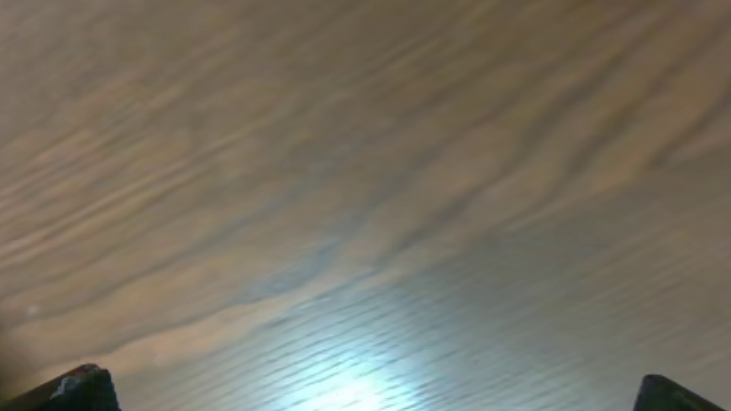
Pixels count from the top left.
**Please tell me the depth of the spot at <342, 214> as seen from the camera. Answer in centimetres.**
24.3 centimeters.

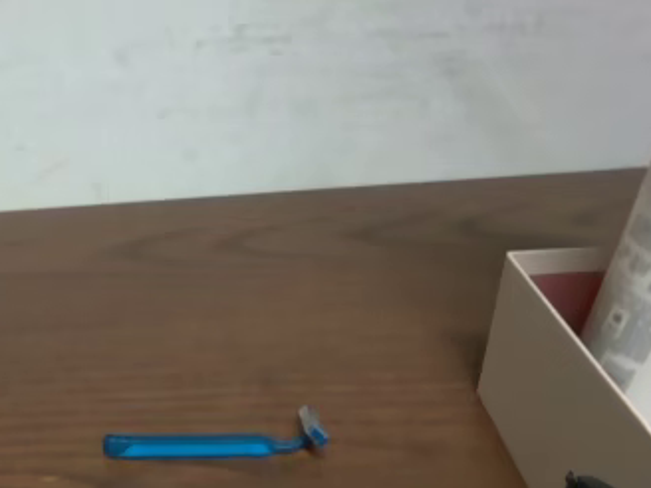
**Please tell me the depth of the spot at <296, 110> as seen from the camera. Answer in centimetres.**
59.0 centimeters.

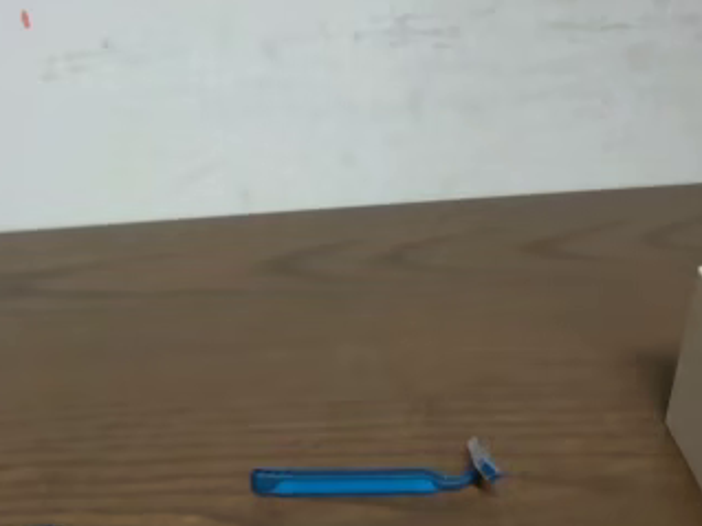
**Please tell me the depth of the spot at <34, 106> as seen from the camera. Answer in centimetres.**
56.7 centimeters.

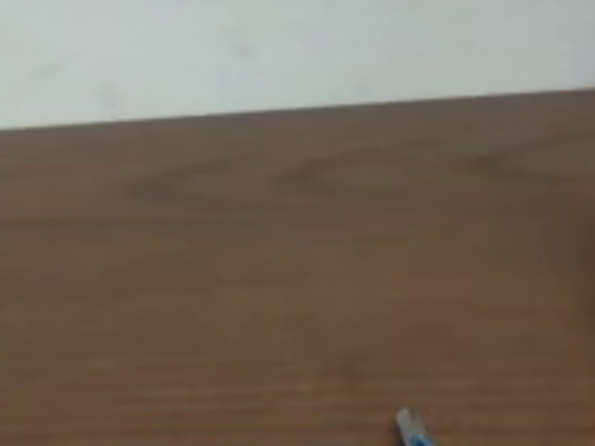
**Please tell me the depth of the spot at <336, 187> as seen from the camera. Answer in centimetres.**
52.5 centimeters.

